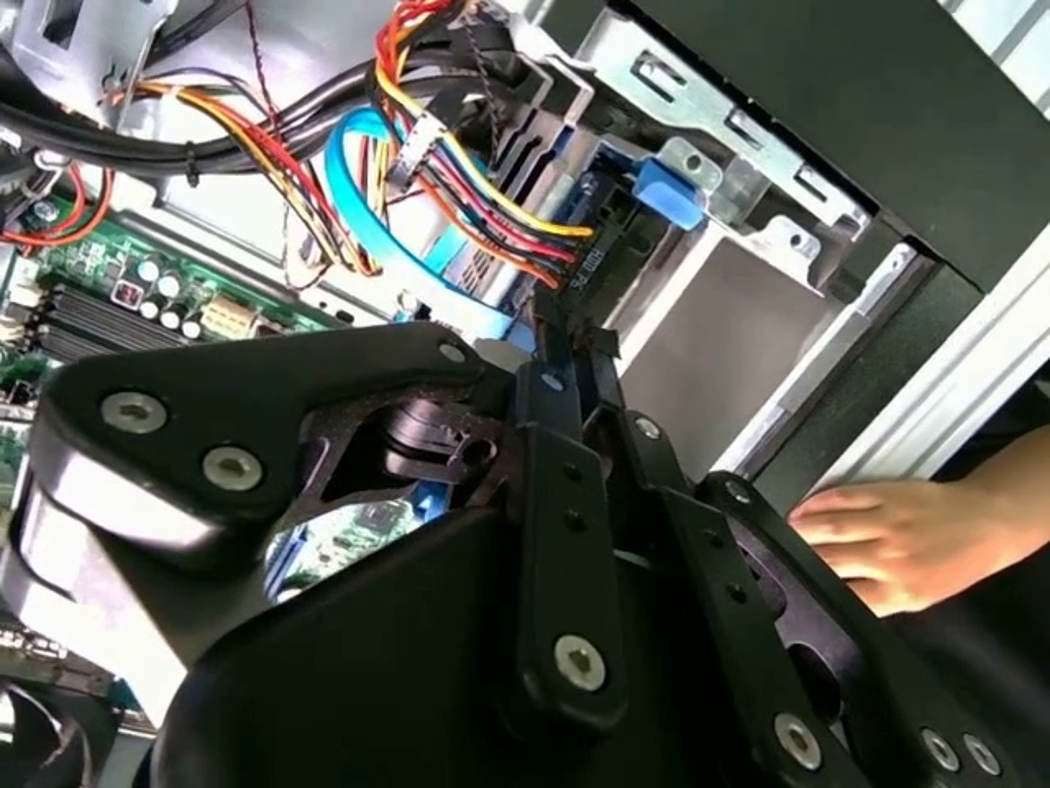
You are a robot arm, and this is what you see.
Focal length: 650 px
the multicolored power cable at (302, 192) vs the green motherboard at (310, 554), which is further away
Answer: the green motherboard
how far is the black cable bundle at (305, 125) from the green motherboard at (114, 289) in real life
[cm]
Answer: 12.2 centimetres
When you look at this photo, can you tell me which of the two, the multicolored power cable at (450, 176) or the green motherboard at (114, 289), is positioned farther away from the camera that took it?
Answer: the green motherboard
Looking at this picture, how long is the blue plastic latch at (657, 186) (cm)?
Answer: 1.9 centimetres
